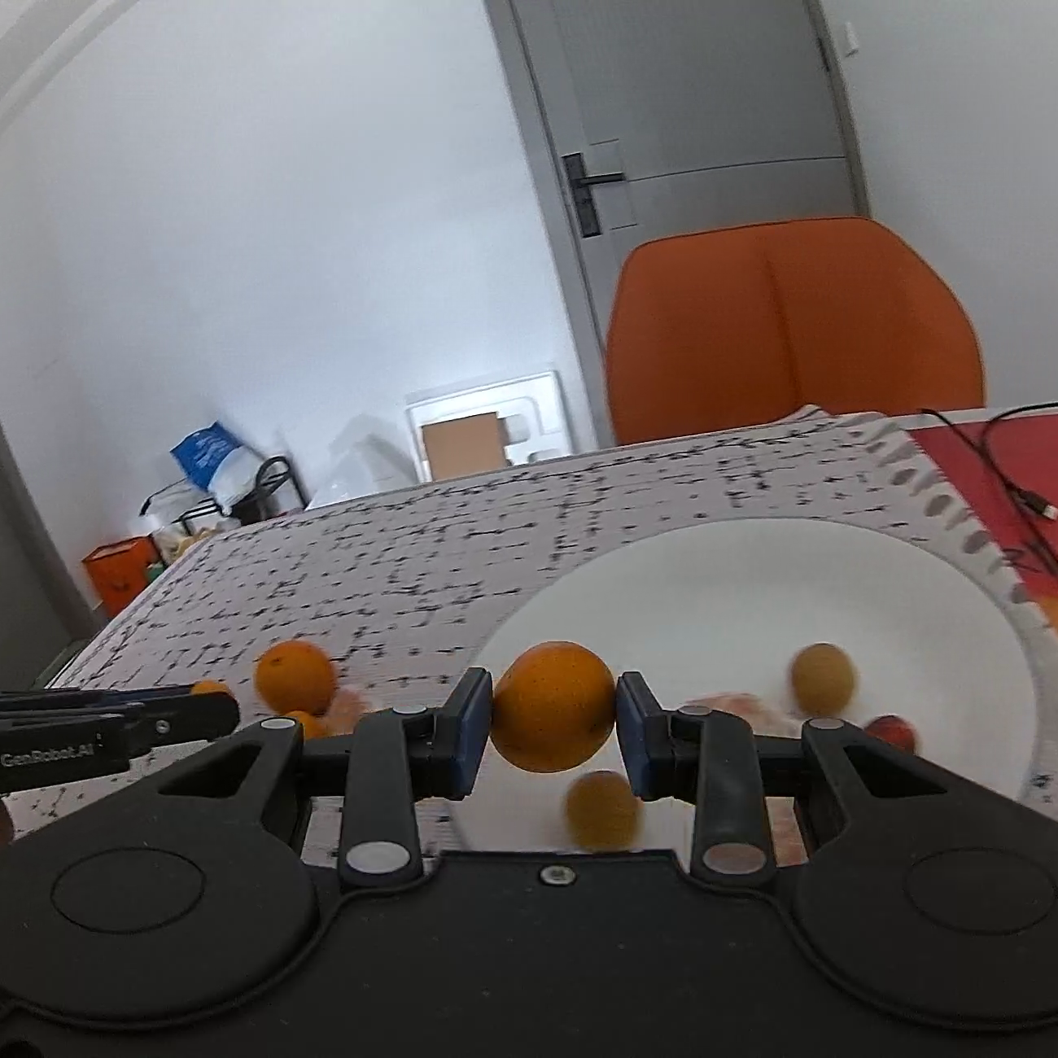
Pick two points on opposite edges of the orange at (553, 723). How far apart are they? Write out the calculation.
Real span ≈ 2.9 cm
Edge pixels: (553, 641), (553, 771)
Apparent span = 771 − 641 = 130 px
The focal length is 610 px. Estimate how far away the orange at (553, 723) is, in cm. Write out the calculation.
Depth = focal length × real span / apparent span = 610 × 2.9 / 130 = 13.6 cm
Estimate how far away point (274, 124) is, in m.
1.357
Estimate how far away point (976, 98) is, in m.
0.652
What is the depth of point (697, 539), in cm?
27.7
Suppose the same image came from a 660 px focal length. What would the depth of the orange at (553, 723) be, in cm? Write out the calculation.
Depth = focal length × real span / apparent span = 660 × 2.9 / 130 = 14.7 cm
